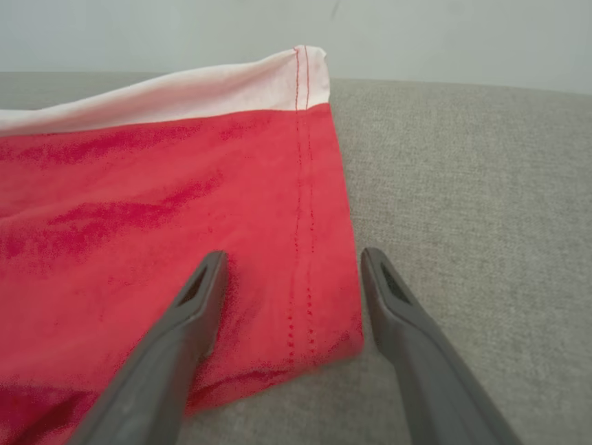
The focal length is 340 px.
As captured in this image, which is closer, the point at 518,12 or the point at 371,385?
the point at 371,385

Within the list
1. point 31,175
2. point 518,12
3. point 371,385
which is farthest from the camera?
point 518,12

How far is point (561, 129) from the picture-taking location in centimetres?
16.8

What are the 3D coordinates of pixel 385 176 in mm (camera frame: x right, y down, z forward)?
(41, -21, 153)

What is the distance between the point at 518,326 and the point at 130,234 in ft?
0.460

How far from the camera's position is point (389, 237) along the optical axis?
12.5cm

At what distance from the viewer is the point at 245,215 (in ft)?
0.457

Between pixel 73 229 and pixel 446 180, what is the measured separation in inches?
6.18

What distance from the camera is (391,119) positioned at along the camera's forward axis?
0.625ft

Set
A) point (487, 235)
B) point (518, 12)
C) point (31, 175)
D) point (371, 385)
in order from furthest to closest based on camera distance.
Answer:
point (518, 12) > point (31, 175) > point (487, 235) > point (371, 385)

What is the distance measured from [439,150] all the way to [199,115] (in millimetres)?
129

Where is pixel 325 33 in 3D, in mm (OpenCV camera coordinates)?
(32, -199, 371)

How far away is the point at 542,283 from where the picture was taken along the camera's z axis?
10.3 cm

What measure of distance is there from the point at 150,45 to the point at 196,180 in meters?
0.375

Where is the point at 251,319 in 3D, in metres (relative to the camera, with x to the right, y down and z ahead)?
(-0.014, 0.031, 0.106)

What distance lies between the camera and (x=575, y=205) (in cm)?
12.6

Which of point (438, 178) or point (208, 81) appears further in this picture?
point (208, 81)

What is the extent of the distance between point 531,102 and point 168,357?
22.4 cm

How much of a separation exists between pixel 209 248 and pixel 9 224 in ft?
0.284

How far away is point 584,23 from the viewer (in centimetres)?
29.3

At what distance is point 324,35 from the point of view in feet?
1.220

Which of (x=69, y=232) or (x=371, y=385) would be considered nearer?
(x=371, y=385)

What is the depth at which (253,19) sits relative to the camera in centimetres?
38.5
